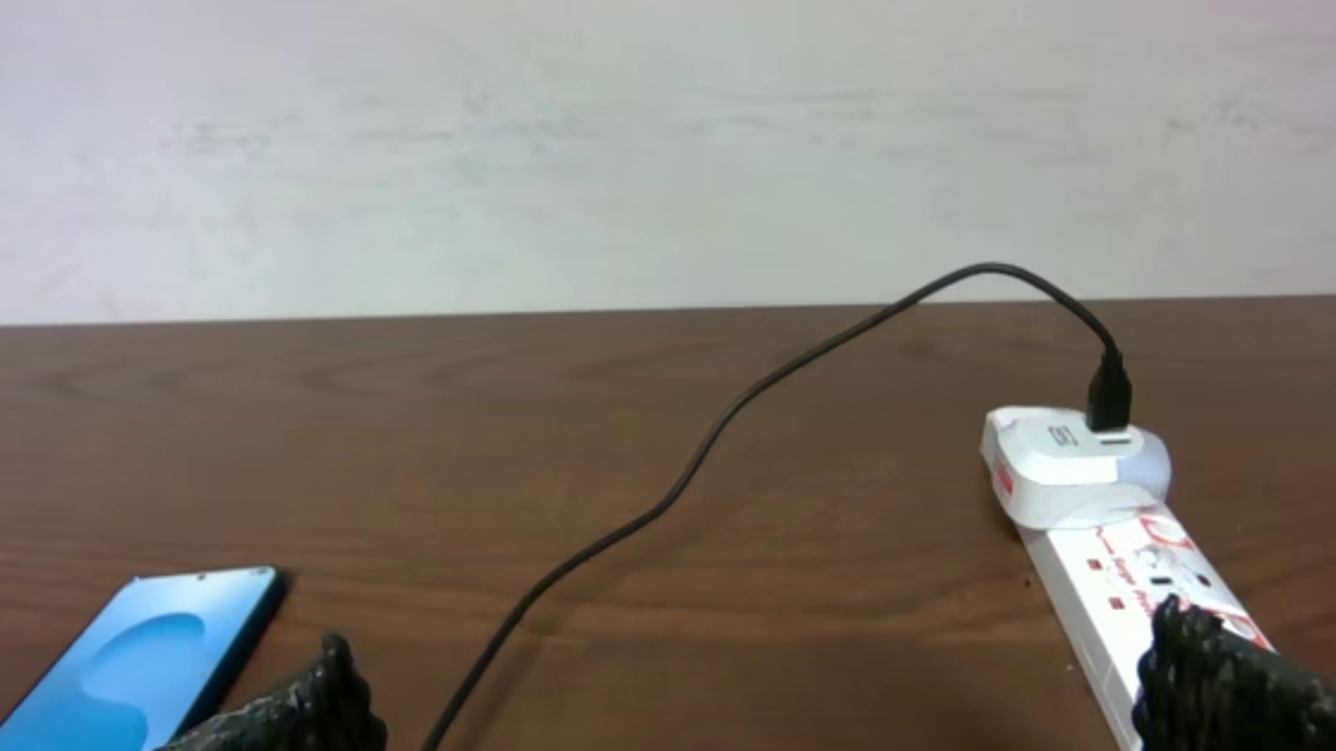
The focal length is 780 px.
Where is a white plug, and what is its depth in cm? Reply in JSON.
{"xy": [1075, 478], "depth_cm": 32.1}
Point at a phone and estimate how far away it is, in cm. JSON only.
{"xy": [137, 682], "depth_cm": 30.5}
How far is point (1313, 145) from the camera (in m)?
0.550
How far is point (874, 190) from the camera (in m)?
0.577
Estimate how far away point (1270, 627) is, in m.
0.319
